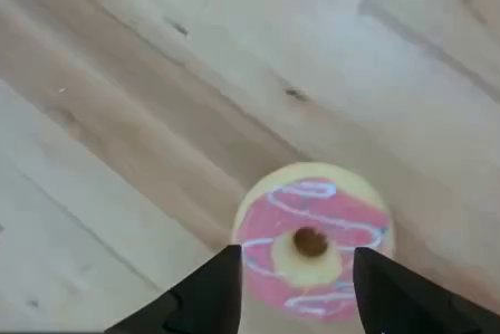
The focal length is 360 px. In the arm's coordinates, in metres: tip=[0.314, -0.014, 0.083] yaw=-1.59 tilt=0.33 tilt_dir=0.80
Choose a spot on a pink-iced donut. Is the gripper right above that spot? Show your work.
Pink-iced donut: pixel (311, 245)
Where the gripper would land: (321, 220)
Gap right in the image: about -0.006 m
Gap up in the image: about -0.015 m
Image right, in the arm's axes = (cos(yaw), sin(yaw)) = (cos(-1.59), sin(-1.59)) = (-0.019, -1.000)
Image up, in the arm's axes = (-sin(yaw), cos(yaw)) = (1.000, -0.019)
Move = gap right * image right + gap up * image up = -0.006 * (-0.019, -1.000) + (-0.015) * (1.000, -0.019) = (-0.015, 0.006) m
Target = tip + move = (0.314, -0.014) + (-0.015, 0.006) = (0.299, -0.008) m
Distance to move = sqrt((-0.015)^2 + 0.006^2) = 0.016 m
Lined up (within 0.02 m)? 0.016 < 0.02, so yes
